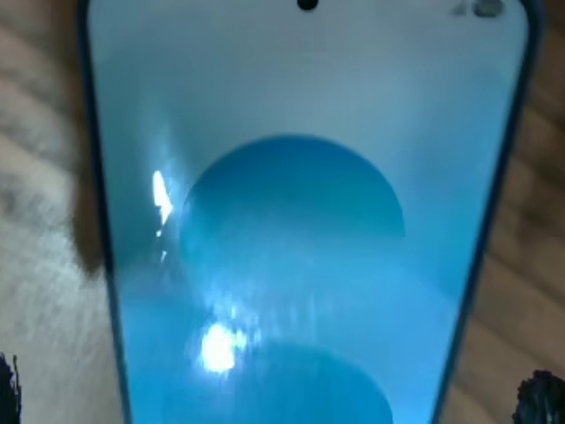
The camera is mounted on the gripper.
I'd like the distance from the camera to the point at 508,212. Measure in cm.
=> 11.2 cm
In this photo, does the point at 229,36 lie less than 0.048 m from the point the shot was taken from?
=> no
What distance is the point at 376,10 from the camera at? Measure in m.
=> 0.088 m
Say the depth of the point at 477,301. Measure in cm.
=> 12.2 cm
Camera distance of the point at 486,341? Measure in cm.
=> 12.6 cm
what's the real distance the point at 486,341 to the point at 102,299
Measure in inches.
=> 3.5 in
